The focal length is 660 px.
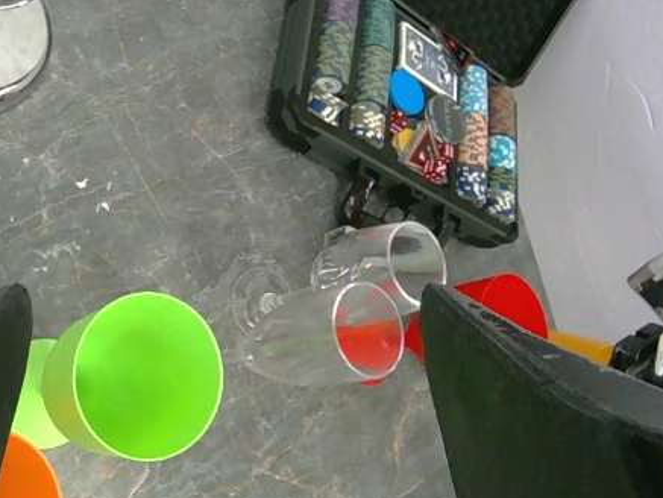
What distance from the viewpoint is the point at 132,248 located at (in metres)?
0.510

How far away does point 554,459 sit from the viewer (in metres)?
0.094

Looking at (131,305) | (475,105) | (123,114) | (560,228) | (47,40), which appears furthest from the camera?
(560,228)

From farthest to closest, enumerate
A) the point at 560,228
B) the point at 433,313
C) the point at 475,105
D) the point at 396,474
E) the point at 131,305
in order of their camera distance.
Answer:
the point at 560,228
the point at 475,105
the point at 396,474
the point at 131,305
the point at 433,313

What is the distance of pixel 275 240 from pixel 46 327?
23.0 cm

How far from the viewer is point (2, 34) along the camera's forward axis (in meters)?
0.452

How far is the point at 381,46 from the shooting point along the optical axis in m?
0.682

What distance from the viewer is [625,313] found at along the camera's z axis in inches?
34.48

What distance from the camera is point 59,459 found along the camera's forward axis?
43.6cm

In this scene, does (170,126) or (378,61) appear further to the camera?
(378,61)

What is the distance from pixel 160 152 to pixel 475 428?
0.472 m

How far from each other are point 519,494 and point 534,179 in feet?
2.883

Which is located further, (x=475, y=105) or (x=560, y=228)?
(x=560, y=228)

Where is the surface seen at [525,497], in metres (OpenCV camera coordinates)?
(0.028, 0.036, 0.103)

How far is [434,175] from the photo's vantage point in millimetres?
708

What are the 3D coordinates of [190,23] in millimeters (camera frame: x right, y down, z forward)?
(-135, -214, 601)

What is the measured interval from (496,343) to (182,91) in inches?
20.35

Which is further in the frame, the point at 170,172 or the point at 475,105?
the point at 475,105

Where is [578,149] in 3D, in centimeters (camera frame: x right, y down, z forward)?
(31.4, -13.0, 89.3)

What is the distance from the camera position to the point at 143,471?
18.71 inches

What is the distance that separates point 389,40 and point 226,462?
45.0 centimetres

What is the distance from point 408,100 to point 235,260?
264 mm

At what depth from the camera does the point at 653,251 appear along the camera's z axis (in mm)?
847
